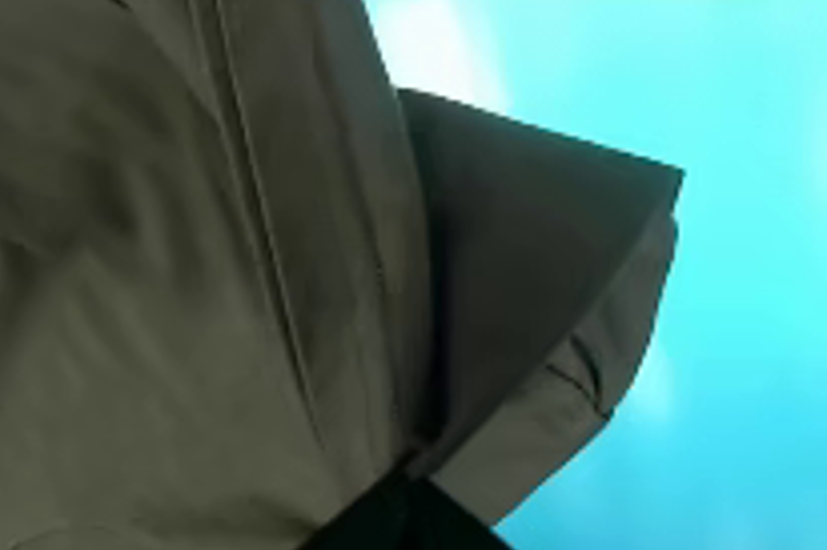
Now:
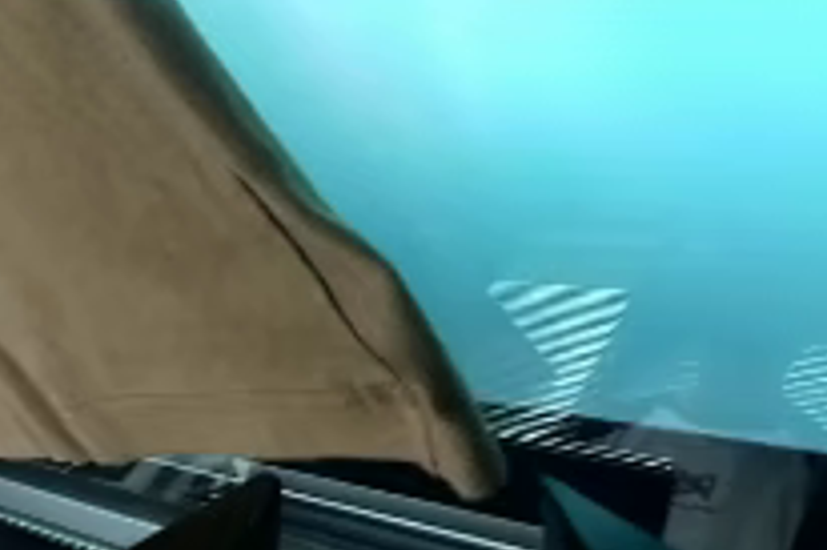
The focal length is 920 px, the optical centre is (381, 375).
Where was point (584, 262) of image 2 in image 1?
out of view
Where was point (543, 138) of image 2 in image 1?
out of view
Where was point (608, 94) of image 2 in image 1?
out of view
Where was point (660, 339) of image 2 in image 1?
out of view
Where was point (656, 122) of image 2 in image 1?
out of view
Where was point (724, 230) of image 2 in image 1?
out of view
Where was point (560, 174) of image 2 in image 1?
out of view
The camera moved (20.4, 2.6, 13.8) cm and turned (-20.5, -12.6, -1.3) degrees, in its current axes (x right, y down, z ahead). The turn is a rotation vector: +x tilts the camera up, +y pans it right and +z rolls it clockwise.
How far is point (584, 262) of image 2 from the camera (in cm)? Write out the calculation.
Same point in image 1: out of view, so can't triangulate
Depth ≈ 15.9 cm
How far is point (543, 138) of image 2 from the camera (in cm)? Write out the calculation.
Same point in image 1: out of view, so can't triangulate
Depth ≈ 14.5 cm
